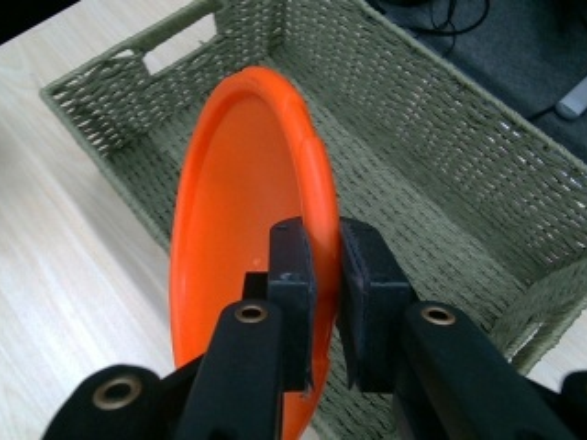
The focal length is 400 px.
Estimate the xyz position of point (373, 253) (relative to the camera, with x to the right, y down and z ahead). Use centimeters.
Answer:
(1.7, 0.7, 8.7)

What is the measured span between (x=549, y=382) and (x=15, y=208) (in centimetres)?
53.1

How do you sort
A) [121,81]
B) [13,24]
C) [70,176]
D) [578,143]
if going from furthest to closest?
[578,143] > [13,24] > [70,176] > [121,81]

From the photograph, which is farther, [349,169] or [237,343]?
[349,169]

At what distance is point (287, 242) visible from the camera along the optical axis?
92 millimetres

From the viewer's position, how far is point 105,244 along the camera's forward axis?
1.259 feet

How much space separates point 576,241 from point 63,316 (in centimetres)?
45.2

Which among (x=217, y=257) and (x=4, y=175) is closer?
(x=217, y=257)

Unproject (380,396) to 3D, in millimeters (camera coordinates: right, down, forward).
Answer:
(73, 148, 334)

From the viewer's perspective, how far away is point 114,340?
352mm

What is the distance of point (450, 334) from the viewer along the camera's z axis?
66mm

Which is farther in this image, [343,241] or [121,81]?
[121,81]

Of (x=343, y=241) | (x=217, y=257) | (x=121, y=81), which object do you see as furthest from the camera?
(x=121, y=81)

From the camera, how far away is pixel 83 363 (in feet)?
1.130

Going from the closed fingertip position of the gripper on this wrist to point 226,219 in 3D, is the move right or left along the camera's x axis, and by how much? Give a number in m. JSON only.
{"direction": "left", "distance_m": 0.043}

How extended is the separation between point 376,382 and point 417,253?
0.321m

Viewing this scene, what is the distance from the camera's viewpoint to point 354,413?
13.05 inches

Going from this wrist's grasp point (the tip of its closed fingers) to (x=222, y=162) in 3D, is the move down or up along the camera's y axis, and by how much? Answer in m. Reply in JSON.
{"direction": "up", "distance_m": 0.041}

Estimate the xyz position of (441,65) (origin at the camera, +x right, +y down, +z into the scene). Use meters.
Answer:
(0.118, -0.125, 0.324)

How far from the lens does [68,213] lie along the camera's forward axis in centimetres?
39.5

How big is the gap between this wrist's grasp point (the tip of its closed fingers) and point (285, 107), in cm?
4.3

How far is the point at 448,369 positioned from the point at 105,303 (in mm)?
368

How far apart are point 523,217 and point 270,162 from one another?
11.15 inches

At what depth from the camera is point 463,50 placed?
4.827ft

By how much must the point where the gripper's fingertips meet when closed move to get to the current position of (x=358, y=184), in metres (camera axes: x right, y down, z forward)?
(0.061, -0.045, 0.297)

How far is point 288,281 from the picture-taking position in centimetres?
7.7

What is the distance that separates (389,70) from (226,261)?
0.824 feet
